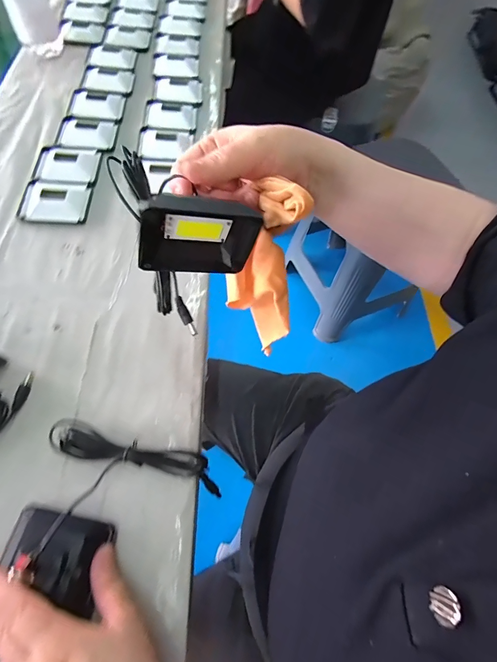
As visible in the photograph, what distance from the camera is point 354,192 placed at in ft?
0.926

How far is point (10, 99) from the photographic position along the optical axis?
19.97 inches

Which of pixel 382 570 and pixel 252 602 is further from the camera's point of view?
pixel 252 602

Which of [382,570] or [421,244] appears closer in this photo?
[382,570]

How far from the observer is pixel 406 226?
29.6cm

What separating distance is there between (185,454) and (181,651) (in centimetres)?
13.8

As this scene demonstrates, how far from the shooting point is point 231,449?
533 millimetres

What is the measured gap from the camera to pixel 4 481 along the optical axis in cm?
29.0

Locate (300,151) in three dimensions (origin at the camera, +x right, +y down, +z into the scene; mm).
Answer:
(40, -137, 256)

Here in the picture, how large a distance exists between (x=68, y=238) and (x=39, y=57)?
0.403 metres

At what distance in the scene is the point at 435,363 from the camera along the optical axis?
8.91 inches

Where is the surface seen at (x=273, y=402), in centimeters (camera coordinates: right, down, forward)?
(3.7, 10.6, 49.6)

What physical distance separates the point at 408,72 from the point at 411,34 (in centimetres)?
15.9

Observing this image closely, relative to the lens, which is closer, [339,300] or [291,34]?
[291,34]

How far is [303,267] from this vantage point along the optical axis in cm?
114.8

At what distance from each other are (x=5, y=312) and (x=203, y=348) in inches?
8.48

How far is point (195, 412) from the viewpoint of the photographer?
332 millimetres

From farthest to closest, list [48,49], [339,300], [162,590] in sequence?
[339,300] → [48,49] → [162,590]

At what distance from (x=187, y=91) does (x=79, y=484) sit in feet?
1.889

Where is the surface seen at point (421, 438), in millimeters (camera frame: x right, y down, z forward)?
(105, 65, 204)

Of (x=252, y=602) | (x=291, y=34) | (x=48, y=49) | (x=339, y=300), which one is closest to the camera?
(x=252, y=602)

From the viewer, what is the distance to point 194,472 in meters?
0.304

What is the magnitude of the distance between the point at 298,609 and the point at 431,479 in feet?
0.428
